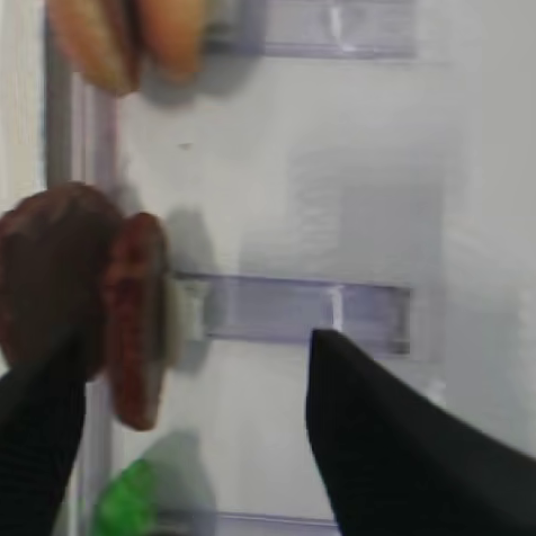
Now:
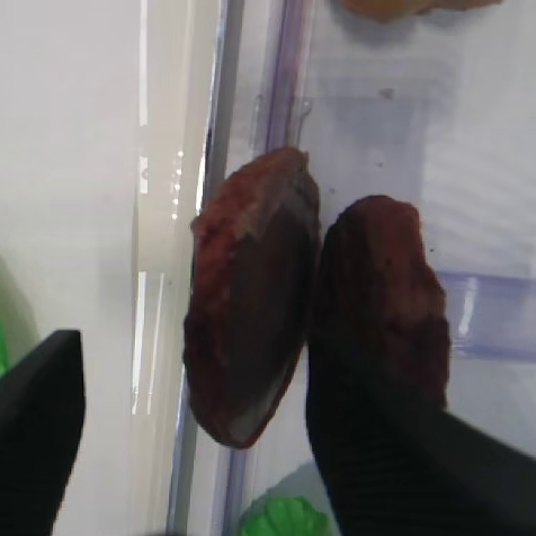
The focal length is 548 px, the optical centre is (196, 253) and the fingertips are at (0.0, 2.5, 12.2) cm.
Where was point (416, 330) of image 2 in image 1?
[119, 286]
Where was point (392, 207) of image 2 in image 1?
[140, 215]
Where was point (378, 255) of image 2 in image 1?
[116, 244]
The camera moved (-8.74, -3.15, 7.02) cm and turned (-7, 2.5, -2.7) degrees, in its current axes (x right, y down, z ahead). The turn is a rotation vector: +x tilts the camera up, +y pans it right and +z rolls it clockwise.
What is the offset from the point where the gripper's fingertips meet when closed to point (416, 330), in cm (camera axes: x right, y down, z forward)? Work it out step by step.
Match in image 1: (119, 286)
Lens distortion: small
Corrected for the turn = (119, 286) rotated by (7, -2.5, 2.7) degrees = (94, 215)
Disparity in x = 94 - 416 = -322 px
Pixels from centre = 94 - 196 = -102 px
Depth = (focal length × move right - pixels from centre × move ahead) / disparity = (548 × (-8.74) - (-102) × 7.02) / (-322) = (-4789.52 - (-716.04)) / (-322) = -4073.48 / (-322) = 12.7 cm
Right of the camera = (x - centre x) × depth / focal length = (416 - 196) × 12.7 / 548 = 5.1 cm
Down from the camera = (y - centre y) × depth / focal length = (330 - 253) × 12.7 / 548 = 1.8 cm
From the fingertips = (right, down, depth) - fingertips = (5.1, 1.8, 12.7) - (0.0, 2.5, 12.2) = (5.1, -0.7, 0.5) cm
Would closing now pinch that exact spot? no
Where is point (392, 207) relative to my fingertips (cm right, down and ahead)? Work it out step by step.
Match in image 1: (140, 215)
Lens distortion: small
Corrected for the turn = (140, 215) rotated by (7, -2.5, 2.7) degrees = (118, 143)
Disparity in x = 118 - 392 = -274 px
Pixels from centre = 118 - 196 = -78 px
Depth = (focal length × move right - pixels from centre × move ahead) / disparity = (548 × (-8.74) - (-78) × 7.02) / (-274) = (-4789.52 - (-547.56)) / (-274) = -4241.96 / (-274) = 15.5 cm
Right of the camera = (x - centre x) × depth / focal length = (392 - 196) × 15.5 / 548 = 5.5 cm
Down from the camera = (y - centre y) × depth / focal length = (207 - 253) × 15.5 / 548 = -1.3 cm
From the fingertips = (right, down, depth) - fingertips = (5.5, -1.3, 15.5) - (0.0, 2.5, 12.2) = (5.5, -3.8, 3.3) cm
Would closing now pinch that exact spot? no
